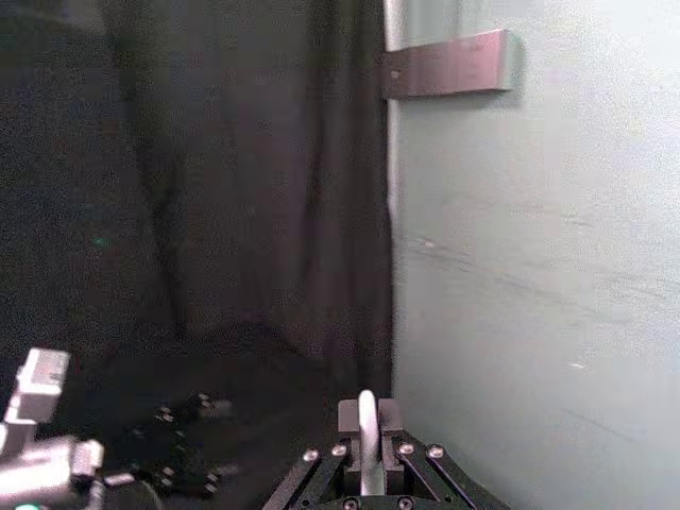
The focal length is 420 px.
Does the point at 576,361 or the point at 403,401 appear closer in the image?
the point at 576,361

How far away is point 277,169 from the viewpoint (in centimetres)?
86.6

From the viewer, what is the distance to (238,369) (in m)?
0.77

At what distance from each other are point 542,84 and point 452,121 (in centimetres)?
17.4

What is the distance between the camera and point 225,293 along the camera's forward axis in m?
0.92

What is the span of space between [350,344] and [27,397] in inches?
30.32

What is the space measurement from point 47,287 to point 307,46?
0.65 m

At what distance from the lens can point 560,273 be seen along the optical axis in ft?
2.24

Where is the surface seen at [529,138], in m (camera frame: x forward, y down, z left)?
(0.675, -0.190, -0.309)

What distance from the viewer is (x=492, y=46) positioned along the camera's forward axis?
650mm

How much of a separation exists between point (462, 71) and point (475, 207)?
24.0 centimetres

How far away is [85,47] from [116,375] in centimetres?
56.4

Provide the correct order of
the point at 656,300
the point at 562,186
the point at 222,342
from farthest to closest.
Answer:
the point at 222,342 → the point at 562,186 → the point at 656,300

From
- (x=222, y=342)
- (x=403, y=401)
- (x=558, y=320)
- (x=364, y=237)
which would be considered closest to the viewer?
(x=558, y=320)

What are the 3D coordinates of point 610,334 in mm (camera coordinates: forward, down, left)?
(641, 122, -419)

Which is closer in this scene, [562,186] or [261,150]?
[562,186]

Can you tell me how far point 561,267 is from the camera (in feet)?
2.23

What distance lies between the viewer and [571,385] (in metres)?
0.71

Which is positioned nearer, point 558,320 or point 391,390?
point 558,320

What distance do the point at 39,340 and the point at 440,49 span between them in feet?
2.88

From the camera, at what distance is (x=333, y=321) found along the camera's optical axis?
3.302ft

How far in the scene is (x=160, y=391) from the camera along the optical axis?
714 millimetres

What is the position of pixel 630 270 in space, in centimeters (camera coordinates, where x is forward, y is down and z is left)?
(60.1, 2.2, -42.2)
